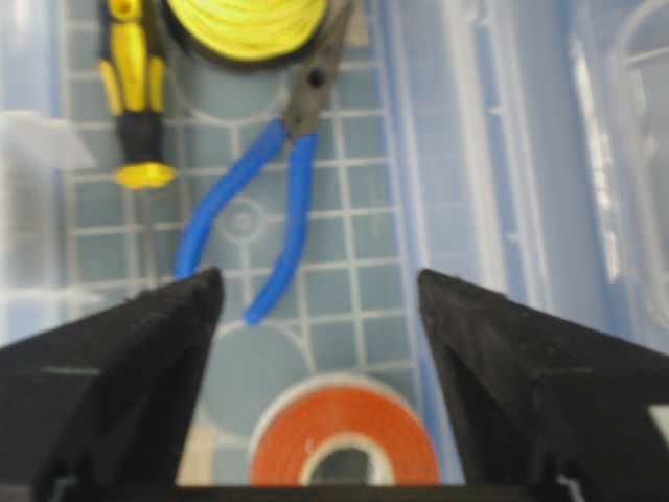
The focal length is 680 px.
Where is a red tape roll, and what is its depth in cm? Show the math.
Location: (336, 417)
Edge pixels: (262, 435), (426, 434)
Size in the image = √((426 − 262)² + (435 − 434)²) = 164 px
Physical size ≈ 7.3 cm
Distance from the camera = focal length × physical size / size in the image = 680 × 7.3 / 164 = 30.3 cm
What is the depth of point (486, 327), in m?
0.109
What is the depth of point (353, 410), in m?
0.303
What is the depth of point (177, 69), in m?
0.325
